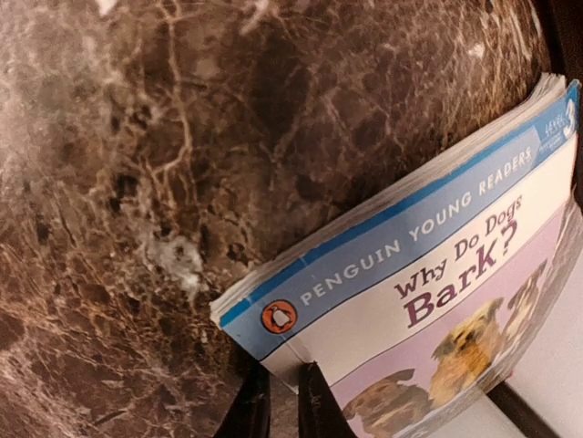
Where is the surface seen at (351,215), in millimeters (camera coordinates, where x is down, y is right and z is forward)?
(-1, 17, 77)

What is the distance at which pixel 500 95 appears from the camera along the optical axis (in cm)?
8.4

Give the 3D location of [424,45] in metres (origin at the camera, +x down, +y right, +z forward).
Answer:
(-0.044, 0.036, 0.065)

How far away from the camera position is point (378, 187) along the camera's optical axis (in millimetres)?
78

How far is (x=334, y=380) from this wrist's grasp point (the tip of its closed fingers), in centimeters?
2.2

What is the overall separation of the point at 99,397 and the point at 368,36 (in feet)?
0.400

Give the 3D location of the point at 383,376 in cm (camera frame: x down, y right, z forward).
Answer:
(6.7, 4.3, 11.7)

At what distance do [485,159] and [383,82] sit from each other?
42 mm

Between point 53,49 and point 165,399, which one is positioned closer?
point 53,49

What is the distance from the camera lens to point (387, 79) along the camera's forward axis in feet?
0.216

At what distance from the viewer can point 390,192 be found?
0.257 feet

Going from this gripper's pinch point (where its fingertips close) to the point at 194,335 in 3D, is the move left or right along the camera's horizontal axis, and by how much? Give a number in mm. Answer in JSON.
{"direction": "left", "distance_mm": 24}

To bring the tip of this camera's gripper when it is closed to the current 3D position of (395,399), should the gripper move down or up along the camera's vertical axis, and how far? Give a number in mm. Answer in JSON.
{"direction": "down", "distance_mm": 43}

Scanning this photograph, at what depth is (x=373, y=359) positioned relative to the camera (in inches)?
4.15

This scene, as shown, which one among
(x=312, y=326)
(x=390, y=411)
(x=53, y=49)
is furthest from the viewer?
(x=390, y=411)

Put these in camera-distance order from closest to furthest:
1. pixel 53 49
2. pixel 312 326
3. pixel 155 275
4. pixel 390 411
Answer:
pixel 53 49, pixel 155 275, pixel 312 326, pixel 390 411

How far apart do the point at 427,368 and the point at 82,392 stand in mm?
150

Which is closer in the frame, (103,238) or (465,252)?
(103,238)

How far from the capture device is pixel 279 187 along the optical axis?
2.66 inches

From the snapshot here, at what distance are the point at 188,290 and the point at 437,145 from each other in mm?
77

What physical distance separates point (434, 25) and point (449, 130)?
0.101ft

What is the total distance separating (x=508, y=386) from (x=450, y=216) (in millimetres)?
510

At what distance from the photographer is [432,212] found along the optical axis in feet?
0.264

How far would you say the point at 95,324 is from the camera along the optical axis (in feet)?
0.209

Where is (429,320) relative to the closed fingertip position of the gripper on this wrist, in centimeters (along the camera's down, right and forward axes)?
(-1.2, 5.7, 1.5)

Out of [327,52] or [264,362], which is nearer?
[327,52]

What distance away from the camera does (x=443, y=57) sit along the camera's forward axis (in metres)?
0.069
